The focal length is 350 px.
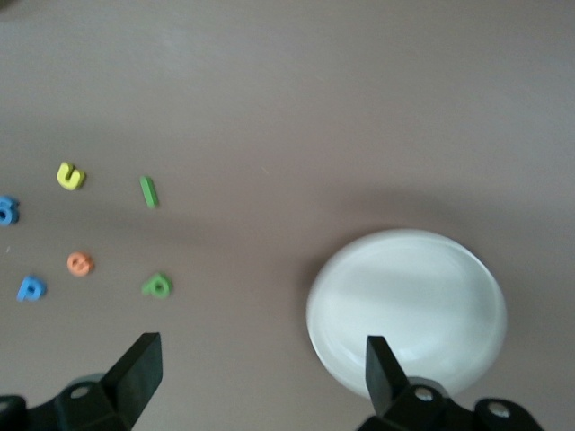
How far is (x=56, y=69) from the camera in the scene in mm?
349

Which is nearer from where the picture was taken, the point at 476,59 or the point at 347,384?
the point at 476,59

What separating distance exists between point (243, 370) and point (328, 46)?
14.74 inches

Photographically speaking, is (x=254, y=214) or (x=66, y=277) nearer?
(x=254, y=214)

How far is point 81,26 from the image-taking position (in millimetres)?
336

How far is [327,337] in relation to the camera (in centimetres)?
39.1

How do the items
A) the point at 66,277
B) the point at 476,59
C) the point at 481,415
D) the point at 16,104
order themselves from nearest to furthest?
1. the point at 481,415
2. the point at 476,59
3. the point at 16,104
4. the point at 66,277

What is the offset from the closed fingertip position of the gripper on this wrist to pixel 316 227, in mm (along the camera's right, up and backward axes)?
(39, 48, -204)

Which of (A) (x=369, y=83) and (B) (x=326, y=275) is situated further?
(B) (x=326, y=275)

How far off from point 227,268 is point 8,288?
28.2 cm

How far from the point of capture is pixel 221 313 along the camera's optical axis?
407 millimetres

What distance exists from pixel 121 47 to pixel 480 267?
1.356 feet

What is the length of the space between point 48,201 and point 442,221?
0.430m

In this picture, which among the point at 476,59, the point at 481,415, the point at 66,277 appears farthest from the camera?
the point at 66,277

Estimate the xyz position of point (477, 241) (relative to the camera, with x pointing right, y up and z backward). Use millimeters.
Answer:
(193, -26, -356)

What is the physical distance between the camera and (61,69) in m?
0.349

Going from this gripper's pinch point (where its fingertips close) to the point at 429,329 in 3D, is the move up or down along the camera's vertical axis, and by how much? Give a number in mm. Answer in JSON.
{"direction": "down", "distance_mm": 65}

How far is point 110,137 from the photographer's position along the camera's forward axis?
36.3 cm

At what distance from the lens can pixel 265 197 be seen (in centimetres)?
36.5

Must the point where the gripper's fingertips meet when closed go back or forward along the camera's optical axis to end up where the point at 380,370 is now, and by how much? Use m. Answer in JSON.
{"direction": "back", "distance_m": 0.041}

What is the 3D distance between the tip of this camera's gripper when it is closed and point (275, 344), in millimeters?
264

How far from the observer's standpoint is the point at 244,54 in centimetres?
32.9

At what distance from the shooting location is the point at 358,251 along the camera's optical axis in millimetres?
361

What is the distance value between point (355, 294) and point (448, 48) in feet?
0.842

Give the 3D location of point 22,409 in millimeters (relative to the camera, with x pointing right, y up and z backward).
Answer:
(-80, -58, -104)

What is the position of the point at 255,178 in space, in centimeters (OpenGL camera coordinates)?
(-3.5, 4.0, -36.0)

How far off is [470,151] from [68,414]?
354 mm
